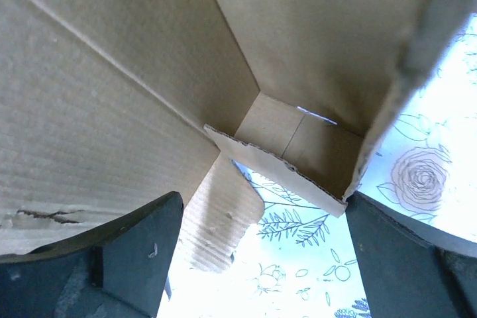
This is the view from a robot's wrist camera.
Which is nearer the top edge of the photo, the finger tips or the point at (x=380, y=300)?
the finger tips

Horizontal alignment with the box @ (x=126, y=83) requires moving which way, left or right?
left

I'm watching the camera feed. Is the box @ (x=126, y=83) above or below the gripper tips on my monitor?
above

